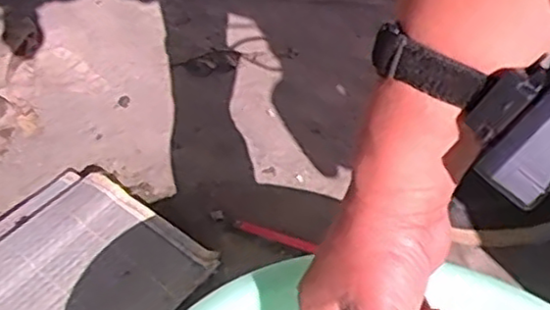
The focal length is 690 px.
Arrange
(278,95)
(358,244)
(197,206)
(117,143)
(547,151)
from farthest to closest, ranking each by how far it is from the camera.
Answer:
1. (278,95)
2. (117,143)
3. (197,206)
4. (358,244)
5. (547,151)

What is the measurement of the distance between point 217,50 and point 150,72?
0.301ft

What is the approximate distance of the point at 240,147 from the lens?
30.45 inches

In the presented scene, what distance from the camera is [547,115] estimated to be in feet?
1.034

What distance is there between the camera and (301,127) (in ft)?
2.618

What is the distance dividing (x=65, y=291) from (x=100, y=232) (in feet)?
0.222

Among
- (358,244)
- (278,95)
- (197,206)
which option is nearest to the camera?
(358,244)

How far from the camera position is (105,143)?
783mm

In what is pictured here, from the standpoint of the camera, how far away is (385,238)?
1.160 ft

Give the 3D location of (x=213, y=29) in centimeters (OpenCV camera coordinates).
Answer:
(-8.5, -17.3, 94.6)

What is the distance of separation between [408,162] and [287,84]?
21.44 inches

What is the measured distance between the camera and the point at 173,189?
728 mm

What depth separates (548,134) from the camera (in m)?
0.316

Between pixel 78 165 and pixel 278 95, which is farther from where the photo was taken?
pixel 278 95

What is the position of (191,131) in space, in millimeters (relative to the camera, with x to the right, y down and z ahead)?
(-97, -27, 803)

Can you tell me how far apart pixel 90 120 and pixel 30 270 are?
0.236 meters

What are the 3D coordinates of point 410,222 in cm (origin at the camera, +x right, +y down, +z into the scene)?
(6.8, 3.4, 35.9)

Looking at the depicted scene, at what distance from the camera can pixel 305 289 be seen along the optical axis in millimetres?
385

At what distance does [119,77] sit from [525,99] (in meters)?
0.632

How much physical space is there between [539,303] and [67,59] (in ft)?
2.114

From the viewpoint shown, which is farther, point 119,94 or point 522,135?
point 119,94

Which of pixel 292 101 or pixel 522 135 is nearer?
pixel 522 135

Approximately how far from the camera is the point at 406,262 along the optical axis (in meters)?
0.356
